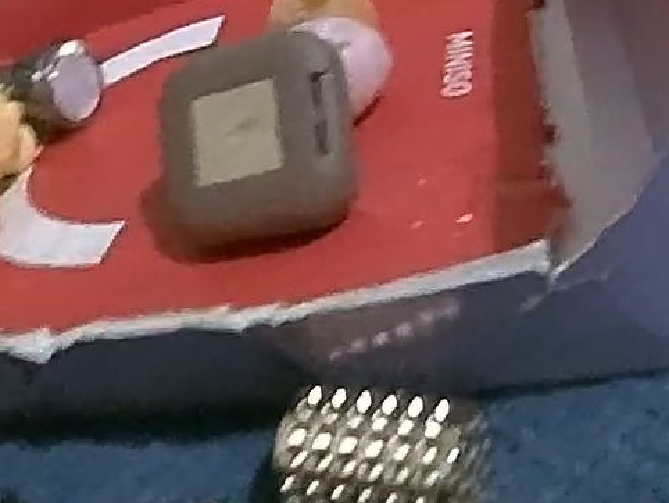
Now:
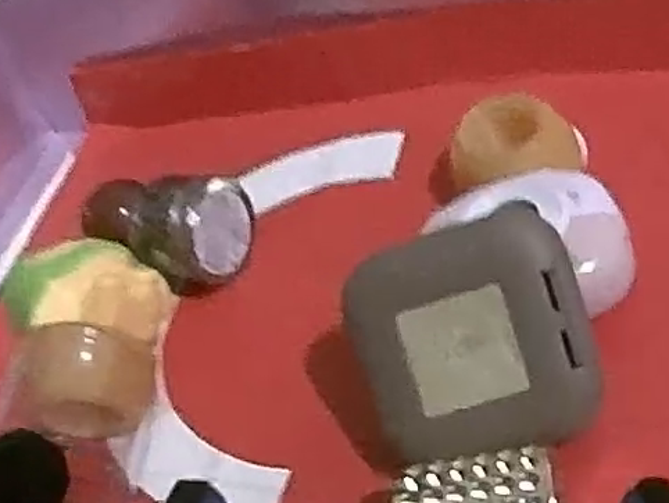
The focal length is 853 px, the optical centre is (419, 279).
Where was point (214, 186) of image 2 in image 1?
[68, 49]
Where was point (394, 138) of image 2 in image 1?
[217, 20]
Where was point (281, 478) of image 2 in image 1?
[119, 229]
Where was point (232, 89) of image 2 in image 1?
[89, 10]
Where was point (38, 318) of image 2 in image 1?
out of view
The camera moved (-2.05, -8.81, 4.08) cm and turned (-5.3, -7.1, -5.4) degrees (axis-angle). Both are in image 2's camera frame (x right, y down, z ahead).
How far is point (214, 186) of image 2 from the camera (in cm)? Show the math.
In image 1: (68, 49)
Lens distortion: too large to triangulate
Depth by eye ≈ 23.5 cm
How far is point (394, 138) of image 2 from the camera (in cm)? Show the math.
In image 1: (217, 20)
Lens distortion: too large to triangulate
Depth by eye ≈ 26.6 cm
